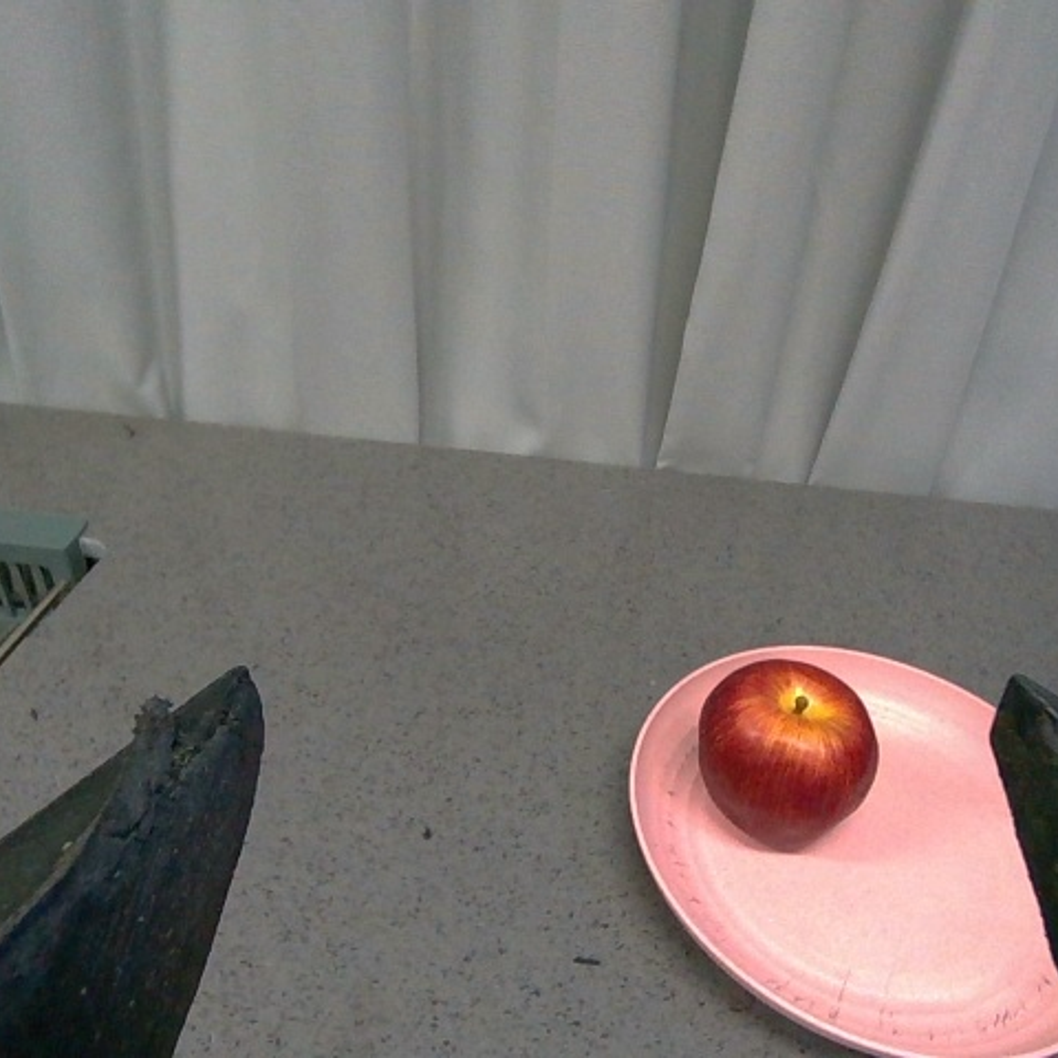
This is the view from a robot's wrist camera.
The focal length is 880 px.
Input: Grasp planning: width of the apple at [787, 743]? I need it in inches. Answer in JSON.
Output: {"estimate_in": 3.1}
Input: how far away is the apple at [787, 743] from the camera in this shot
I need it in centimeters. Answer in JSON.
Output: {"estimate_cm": 38.0}
